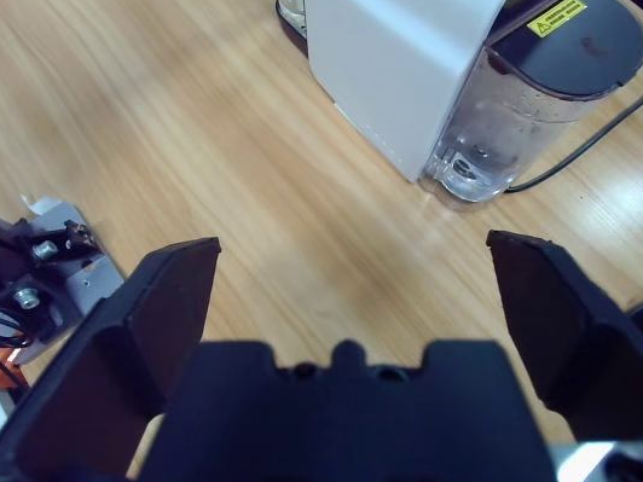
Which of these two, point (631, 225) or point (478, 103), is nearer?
point (478, 103)

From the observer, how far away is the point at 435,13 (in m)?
0.218

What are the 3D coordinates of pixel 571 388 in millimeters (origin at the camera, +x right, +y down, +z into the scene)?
(57, 34, 77)

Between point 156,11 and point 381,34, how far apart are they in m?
0.315

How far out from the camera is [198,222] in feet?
1.154

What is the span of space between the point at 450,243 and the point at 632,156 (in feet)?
0.771

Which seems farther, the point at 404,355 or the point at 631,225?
the point at 631,225

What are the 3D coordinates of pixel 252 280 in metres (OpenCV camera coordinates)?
(-0.063, 0.037, 0.332)

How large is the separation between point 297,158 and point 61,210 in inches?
8.88

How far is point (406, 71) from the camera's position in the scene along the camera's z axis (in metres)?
0.264

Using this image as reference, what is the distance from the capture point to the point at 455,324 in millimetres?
315

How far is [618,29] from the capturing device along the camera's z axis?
0.209 metres

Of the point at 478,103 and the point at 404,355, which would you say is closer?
the point at 478,103

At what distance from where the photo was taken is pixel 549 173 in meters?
0.360

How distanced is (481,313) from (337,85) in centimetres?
26.1

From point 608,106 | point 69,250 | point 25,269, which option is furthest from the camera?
point 608,106

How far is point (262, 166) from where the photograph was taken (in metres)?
0.370

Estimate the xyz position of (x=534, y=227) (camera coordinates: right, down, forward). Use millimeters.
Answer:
(212, -13, 344)

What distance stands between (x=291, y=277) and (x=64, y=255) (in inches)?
7.44

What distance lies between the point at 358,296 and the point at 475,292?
11.0cm

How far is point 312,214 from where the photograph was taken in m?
0.352

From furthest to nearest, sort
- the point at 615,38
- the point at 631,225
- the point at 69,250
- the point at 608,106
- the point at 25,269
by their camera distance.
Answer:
the point at 608,106 → the point at 631,225 → the point at 69,250 → the point at 25,269 → the point at 615,38

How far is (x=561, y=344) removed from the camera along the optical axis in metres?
0.077
